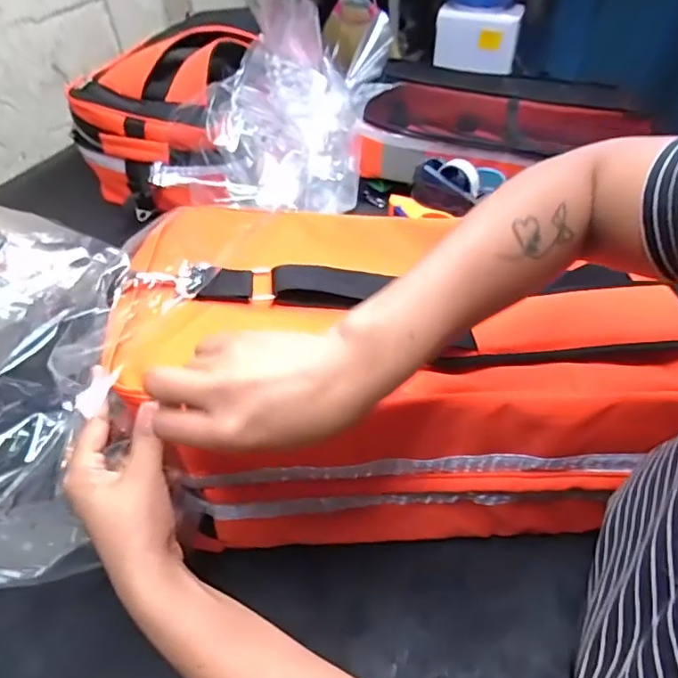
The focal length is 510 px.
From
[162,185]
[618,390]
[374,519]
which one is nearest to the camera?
[618,390]

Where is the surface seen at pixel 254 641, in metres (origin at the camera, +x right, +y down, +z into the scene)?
(-0.049, 0.176, 0.292)

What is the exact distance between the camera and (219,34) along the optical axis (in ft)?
3.345

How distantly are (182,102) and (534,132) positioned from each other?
0.746 meters

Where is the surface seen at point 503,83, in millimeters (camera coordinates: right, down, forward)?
(470, -721, 1462)

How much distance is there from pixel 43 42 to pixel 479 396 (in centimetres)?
135.0

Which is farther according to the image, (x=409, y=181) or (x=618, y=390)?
(x=409, y=181)

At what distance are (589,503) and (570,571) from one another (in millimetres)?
74

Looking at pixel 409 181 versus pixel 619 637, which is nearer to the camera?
pixel 619 637

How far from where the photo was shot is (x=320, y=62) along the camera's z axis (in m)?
0.972

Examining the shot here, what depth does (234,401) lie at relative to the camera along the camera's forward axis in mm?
258

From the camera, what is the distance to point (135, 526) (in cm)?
31.3

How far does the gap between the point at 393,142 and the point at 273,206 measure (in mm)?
264

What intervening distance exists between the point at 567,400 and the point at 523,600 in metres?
0.224

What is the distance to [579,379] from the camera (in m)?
0.412

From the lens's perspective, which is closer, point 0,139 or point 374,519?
point 374,519

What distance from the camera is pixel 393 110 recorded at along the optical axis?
1.026 m

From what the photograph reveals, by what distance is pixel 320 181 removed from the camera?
3.213ft

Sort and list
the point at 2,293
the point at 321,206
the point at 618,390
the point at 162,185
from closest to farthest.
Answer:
1. the point at 618,390
2. the point at 2,293
3. the point at 162,185
4. the point at 321,206

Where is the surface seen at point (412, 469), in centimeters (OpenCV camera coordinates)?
(6.4, 11.2, 42.9)

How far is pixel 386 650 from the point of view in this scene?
444 mm

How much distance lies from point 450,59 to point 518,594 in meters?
2.041

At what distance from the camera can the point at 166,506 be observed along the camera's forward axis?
1.082 ft
